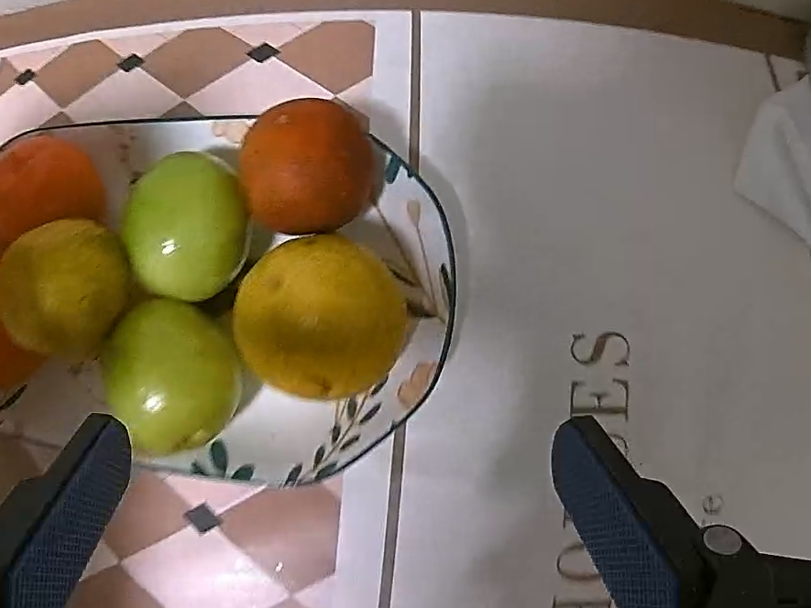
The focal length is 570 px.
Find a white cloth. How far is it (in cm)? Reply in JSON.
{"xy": [808, 169], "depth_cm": 22.2}
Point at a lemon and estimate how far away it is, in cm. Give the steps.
Pixel: (320, 322)
Edge pixels: (243, 279), (397, 356)
Apparent size = sqrt((397 - 243)^2 + (356 - 279)^2) = 172 px
True size ≈ 5.9 cm
Distance = focal length * true size / apparent size = 570 * 5.9 / 172 = 19.6 cm
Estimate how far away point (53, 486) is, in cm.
8.2
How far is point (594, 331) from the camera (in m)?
0.231
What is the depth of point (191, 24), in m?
0.307
